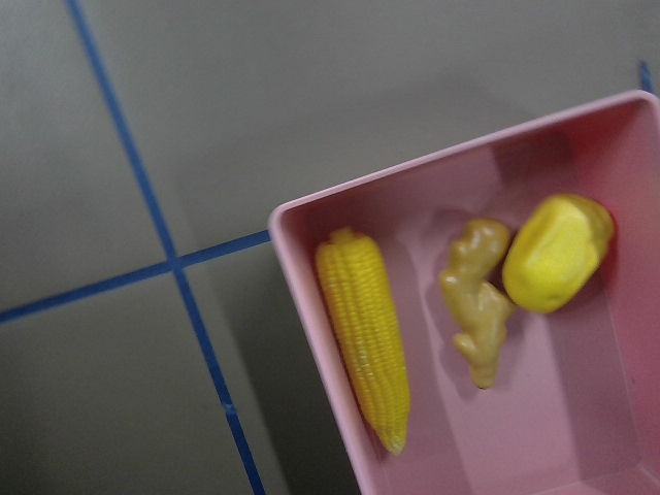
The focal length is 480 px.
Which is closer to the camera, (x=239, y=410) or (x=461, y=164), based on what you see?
(x=461, y=164)

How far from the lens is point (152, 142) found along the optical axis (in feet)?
1.24

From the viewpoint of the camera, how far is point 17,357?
404 mm

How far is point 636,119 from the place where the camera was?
0.31 m

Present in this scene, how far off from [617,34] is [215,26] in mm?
311

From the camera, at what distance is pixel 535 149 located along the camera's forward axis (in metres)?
0.38

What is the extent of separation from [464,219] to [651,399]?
21.5 centimetres

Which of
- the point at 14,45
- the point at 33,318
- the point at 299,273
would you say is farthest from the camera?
the point at 33,318

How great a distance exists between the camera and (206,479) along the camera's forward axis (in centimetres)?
42.4

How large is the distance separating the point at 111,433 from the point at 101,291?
0.13 meters

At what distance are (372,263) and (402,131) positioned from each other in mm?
111

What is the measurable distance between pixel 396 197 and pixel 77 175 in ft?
0.84

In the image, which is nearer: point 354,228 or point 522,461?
point 354,228

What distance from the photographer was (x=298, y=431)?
0.42 metres

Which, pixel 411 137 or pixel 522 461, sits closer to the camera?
pixel 411 137

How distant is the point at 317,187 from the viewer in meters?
0.39

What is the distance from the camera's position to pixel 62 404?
16.19 inches

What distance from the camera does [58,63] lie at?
0.37 metres

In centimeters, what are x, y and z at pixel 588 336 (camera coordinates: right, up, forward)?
(21.7, -7.3, 40.4)

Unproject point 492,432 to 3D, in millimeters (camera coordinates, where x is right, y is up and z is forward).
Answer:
(140, -158, 416)

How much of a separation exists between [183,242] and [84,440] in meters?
0.20

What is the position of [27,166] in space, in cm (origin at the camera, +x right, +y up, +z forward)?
(-24.1, 6.7, 38.0)

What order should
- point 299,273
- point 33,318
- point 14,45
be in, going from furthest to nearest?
point 33,318, point 14,45, point 299,273
